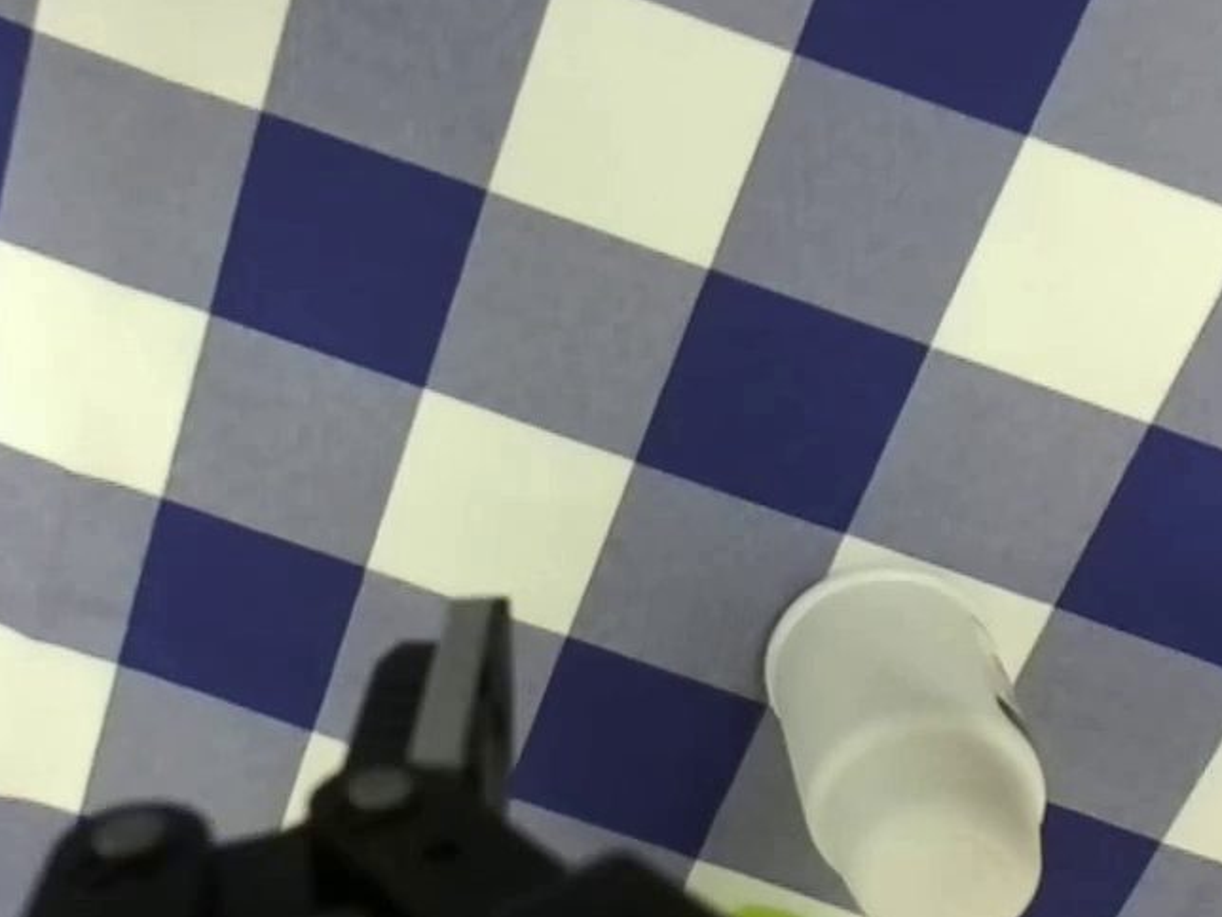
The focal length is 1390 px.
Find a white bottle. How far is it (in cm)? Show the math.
Location: (907, 756)
Edge pixels: (798, 795), (1021, 719)
Apparent span = sqrt((1021 - 798)^2 + (795 - 719)^2) = 236 px
True span: about 3.9 cm
Distance from the camera = focal length * true span / apparent span = 1390 * 3.9 / 236 = 23.0 cm
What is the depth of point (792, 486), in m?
0.27
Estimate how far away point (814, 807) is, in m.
0.23
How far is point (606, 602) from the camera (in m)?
0.28
